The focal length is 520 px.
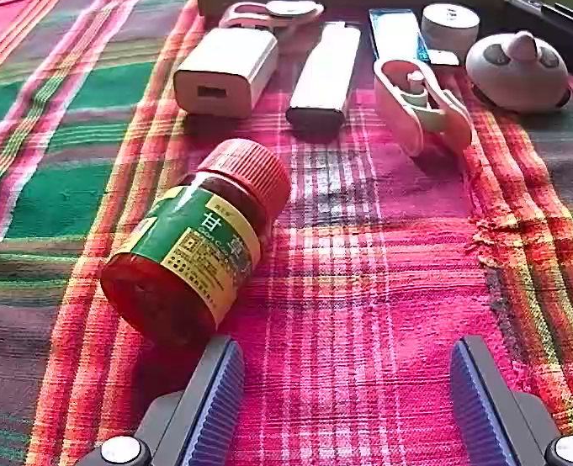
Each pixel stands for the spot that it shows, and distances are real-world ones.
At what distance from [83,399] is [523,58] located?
202 mm

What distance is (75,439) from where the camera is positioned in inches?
4.66

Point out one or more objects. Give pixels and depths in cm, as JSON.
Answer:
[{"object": "grey rounded gadget", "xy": [517, 71], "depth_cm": 19.0}, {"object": "white lighter", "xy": [321, 75], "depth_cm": 20.5}, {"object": "red-capped bottle", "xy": [193, 238], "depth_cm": 12.0}, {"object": "pink clip", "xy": [422, 108], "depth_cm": 18.3}, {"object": "white charger", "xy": [226, 69], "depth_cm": 19.2}, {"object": "black torch", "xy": [565, 36], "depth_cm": 21.0}]

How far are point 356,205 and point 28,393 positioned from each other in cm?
11.5

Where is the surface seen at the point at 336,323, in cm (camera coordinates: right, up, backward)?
(1.3, -2.4, -13.6)

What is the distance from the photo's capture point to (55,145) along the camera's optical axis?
0.205 metres

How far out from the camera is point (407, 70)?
0.194 metres

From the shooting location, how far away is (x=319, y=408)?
0.119 meters

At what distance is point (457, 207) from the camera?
0.529ft

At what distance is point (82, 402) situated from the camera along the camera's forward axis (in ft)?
0.411

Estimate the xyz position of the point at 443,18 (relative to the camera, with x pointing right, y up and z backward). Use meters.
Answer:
(0.070, 0.099, -0.217)

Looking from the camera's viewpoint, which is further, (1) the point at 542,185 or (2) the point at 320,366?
(1) the point at 542,185

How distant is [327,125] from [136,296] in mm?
104

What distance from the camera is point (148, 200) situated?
0.176 m

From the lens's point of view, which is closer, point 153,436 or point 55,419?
point 153,436

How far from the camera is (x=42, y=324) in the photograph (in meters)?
0.143

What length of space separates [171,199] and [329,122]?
0.084 metres

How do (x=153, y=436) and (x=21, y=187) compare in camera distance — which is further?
(x=21, y=187)
